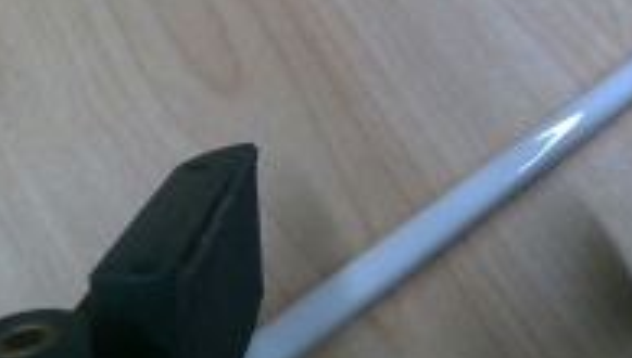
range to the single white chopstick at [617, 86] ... 0.114 metres
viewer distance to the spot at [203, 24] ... 0.127 metres
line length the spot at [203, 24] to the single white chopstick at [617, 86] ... 0.073 metres
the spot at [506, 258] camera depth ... 0.109 metres
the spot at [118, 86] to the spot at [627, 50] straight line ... 0.088 metres
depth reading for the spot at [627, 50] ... 0.117 metres
